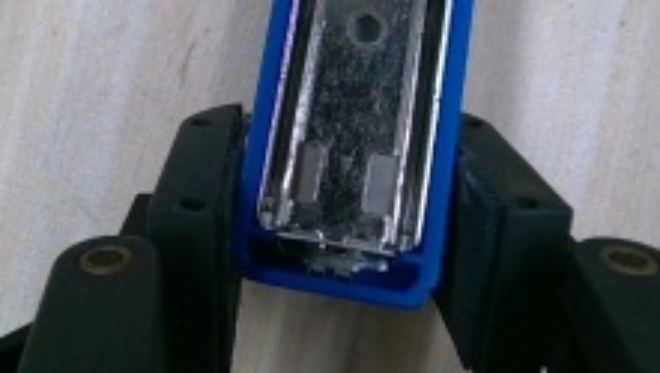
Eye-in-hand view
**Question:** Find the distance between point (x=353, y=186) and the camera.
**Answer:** ~0.085 m

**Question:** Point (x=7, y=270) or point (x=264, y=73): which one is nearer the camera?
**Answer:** point (x=264, y=73)

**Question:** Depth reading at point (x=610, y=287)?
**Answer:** ~0.069 m

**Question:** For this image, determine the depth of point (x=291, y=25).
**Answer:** ~0.087 m

